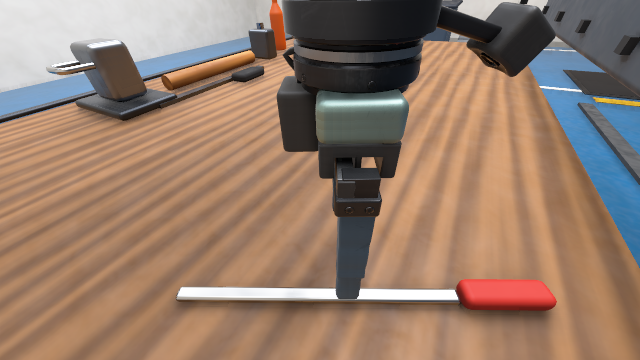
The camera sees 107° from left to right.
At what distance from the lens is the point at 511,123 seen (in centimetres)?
57.7

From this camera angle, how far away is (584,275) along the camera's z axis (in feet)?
0.90

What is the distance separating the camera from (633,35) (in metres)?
0.46

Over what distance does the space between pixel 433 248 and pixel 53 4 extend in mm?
6752

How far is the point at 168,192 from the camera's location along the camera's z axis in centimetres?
41.6

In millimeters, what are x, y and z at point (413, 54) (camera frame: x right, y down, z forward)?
(40, -53, 101)

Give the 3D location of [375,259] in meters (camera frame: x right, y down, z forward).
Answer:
(0.070, 0.101, 0.300)

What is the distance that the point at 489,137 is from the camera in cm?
52.8

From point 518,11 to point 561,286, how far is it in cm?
30.9

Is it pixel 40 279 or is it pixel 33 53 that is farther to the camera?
pixel 33 53

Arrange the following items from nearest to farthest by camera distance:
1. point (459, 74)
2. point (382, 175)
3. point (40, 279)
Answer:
point (382, 175) → point (40, 279) → point (459, 74)

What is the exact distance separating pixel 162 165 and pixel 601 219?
2.431 ft

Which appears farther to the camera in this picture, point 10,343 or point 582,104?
point 582,104

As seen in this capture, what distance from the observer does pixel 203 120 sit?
0.65 m

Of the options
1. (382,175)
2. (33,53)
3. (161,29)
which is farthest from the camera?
(161,29)

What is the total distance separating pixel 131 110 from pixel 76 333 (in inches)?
24.23

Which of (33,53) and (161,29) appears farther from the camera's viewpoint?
(161,29)

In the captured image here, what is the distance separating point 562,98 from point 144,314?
13.892ft

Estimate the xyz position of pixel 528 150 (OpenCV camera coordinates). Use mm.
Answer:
(424, -60, 482)

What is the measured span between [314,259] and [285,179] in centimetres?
17.5

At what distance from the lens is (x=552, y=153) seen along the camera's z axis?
1.546ft

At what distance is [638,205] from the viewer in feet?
4.88

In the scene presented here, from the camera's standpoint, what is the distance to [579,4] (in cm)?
75.4
